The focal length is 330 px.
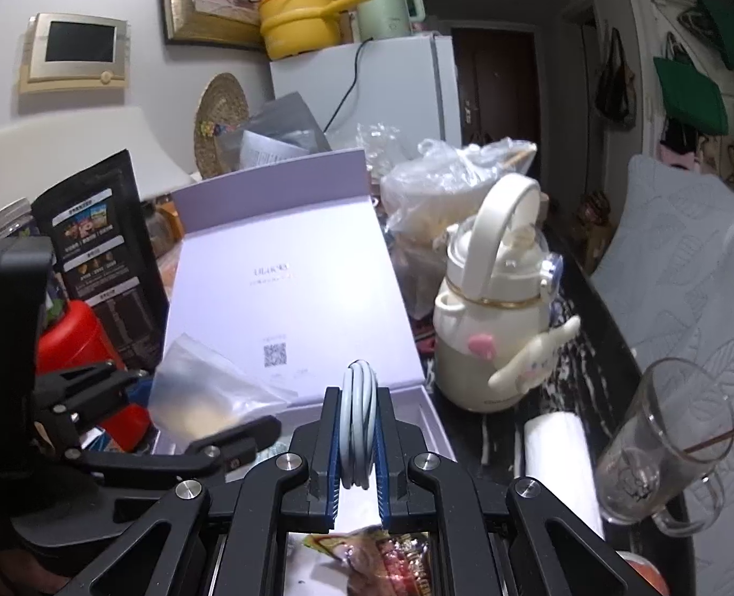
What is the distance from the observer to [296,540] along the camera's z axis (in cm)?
18.5

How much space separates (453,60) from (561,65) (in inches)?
104.78

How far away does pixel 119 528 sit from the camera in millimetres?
60

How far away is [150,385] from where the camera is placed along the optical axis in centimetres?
15.4

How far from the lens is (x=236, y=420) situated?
0.462ft

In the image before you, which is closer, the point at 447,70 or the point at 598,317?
the point at 598,317

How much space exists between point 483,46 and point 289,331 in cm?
374.4

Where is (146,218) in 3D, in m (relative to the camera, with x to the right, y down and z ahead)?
(-0.329, -0.123, 0.404)

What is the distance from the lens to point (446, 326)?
0.793 ft

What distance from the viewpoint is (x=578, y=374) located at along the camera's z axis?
28.9 cm

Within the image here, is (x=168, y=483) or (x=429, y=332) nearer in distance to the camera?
(x=168, y=483)

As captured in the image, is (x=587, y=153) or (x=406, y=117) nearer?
(x=406, y=117)

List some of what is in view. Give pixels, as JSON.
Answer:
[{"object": "coiled grey cable", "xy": [360, 421]}]

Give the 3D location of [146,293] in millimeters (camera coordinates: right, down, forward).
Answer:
(-240, -6, 301)

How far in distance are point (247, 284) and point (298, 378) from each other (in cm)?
10.7

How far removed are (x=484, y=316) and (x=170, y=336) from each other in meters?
0.27

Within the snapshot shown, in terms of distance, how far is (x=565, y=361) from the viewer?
0.31m

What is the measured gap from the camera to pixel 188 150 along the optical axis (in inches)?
23.74
